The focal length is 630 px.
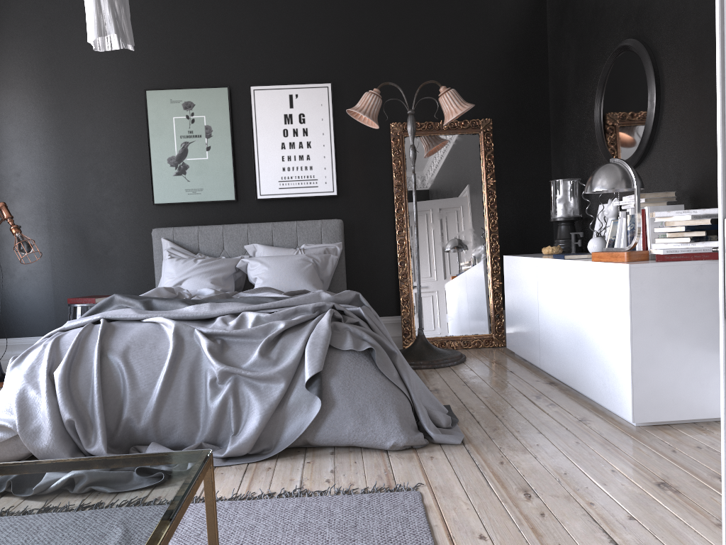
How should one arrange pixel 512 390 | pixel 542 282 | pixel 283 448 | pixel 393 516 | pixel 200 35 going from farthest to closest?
pixel 200 35
pixel 542 282
pixel 512 390
pixel 283 448
pixel 393 516

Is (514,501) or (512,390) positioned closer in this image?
(514,501)

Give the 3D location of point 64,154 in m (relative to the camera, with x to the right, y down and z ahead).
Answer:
(-2.81, -1.23, 5.92)

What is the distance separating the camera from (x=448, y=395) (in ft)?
14.0

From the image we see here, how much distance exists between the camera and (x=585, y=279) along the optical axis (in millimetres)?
3828

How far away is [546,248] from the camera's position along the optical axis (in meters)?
5.16

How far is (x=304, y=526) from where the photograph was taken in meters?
2.39

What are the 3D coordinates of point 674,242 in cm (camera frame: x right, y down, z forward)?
(167, -23, 337)

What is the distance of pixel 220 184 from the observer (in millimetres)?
5962

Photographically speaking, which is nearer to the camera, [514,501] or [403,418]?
[514,501]

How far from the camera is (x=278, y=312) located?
3.56 m

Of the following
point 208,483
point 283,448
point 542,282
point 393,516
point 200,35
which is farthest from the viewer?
point 200,35

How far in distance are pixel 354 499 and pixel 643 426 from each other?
5.72 ft

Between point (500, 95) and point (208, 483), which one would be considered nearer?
point (208, 483)

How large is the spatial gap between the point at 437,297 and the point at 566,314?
1.95 meters

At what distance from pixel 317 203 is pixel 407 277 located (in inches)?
44.0

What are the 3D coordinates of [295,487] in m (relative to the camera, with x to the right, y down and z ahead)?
(-0.30, 0.90, 2.79)

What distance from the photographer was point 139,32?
5884 mm

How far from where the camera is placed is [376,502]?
2569 millimetres

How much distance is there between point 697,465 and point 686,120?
6.96 ft

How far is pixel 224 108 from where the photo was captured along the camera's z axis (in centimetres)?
592

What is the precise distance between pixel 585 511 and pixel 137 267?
4.82 metres

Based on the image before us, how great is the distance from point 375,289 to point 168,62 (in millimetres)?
2908
